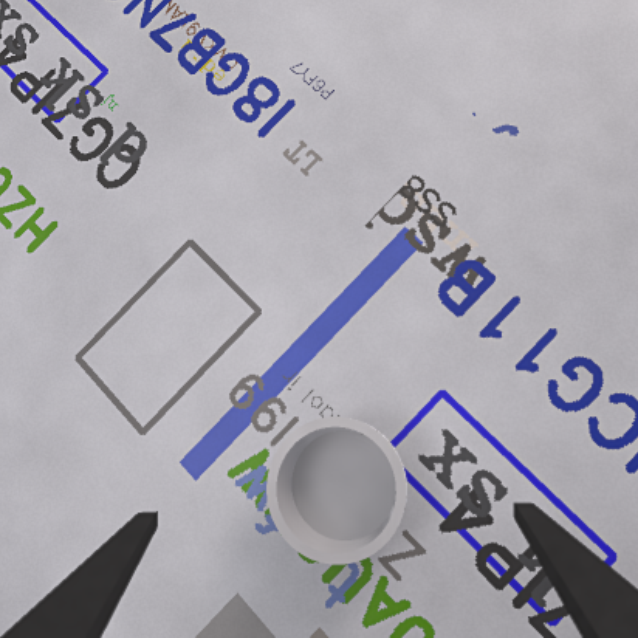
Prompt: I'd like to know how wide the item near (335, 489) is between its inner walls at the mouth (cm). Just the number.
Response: 3

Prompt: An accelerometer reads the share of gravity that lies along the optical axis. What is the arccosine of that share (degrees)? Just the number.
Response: 13

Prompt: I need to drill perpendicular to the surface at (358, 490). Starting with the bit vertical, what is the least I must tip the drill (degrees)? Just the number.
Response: 0

